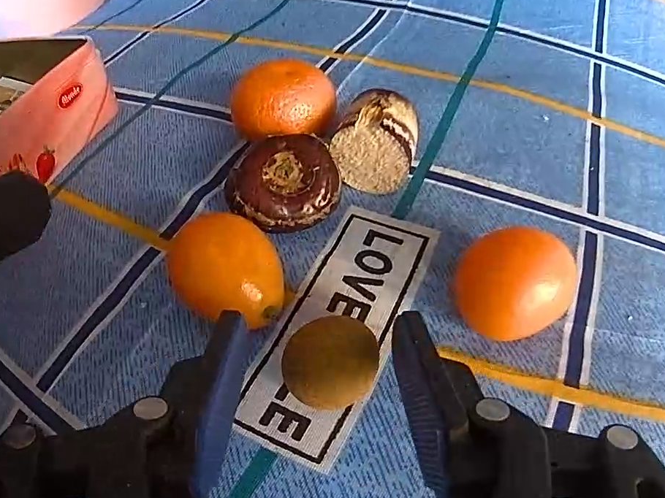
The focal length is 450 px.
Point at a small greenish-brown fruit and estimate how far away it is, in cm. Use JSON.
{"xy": [330, 362], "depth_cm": 11.4}
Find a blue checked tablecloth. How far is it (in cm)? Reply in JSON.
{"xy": [568, 55], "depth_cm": 25.4}
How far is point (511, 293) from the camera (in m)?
0.118
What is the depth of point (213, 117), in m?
0.225
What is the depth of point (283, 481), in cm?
10.8
